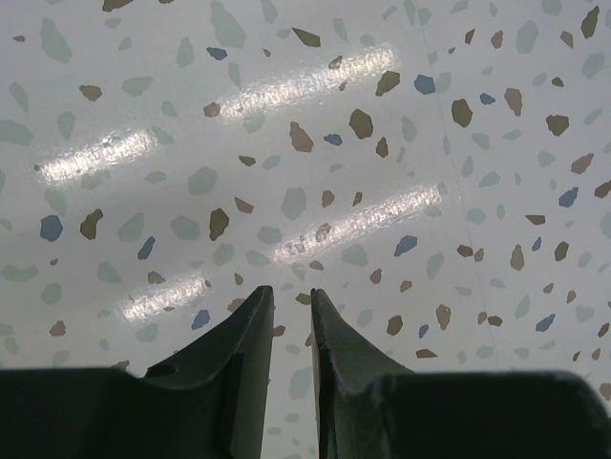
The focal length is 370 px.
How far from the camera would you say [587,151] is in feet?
0.901

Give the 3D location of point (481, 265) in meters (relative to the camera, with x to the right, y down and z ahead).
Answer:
(0.127, 0.025, 0.278)

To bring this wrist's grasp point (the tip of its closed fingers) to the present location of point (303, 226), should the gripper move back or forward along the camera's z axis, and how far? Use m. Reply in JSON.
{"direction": "forward", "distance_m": 0.097}

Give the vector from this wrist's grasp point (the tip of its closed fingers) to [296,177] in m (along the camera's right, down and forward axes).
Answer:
(-0.002, -0.059, 0.089)

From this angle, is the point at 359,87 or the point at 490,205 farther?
the point at 490,205

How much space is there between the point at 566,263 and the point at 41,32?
1.254ft

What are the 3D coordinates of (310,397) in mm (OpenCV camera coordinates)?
(-1, 121, 274)

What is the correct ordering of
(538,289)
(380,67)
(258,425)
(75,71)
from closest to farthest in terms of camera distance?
(258,425) < (75,71) < (380,67) < (538,289)

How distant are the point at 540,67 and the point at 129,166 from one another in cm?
27.8

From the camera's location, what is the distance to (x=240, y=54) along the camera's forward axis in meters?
0.216

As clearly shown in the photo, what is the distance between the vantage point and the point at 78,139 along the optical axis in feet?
0.685

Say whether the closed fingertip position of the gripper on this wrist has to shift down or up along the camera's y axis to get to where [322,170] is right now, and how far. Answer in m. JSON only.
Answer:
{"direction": "up", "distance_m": 0.064}

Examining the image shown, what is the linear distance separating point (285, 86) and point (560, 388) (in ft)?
0.723

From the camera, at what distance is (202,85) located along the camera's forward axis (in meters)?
0.215

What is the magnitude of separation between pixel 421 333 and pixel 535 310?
0.099m

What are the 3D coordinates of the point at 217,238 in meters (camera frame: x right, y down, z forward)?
(-0.060, 0.004, 0.236)

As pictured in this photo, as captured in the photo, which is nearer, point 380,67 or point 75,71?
point 75,71

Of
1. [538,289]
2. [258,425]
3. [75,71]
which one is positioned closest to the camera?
[258,425]

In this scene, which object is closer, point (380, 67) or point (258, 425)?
point (258, 425)

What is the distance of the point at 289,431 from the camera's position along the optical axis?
277 millimetres

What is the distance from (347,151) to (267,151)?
5.1cm

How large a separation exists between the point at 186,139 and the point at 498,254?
23.4 cm

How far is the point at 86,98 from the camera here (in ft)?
0.674

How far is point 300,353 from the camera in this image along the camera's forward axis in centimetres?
26.4

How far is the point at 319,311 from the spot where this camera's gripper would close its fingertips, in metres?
0.037

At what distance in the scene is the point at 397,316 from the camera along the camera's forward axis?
27.3 cm

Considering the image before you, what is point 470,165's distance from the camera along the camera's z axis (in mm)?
259
